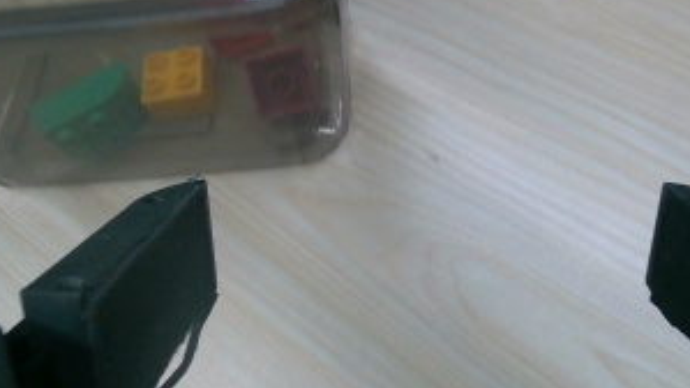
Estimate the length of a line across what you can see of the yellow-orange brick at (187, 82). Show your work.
True size ≈ 2.3 cm
Edge pixels: (145, 86), (211, 80)
Size in the image = √((211 - 145)² + (86 - 80)²) = 66 px
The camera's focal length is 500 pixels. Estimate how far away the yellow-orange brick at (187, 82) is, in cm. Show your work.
Depth = focal length × true size / size in the image = 500 × 2.3 / 66 = 17.4 cm
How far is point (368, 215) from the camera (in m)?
0.246
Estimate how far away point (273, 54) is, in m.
0.166
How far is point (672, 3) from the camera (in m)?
0.299
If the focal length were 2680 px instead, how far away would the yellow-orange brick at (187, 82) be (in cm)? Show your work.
Depth = focal length × true size / size in the image = 2680 × 2.3 / 66 = 93.4 cm
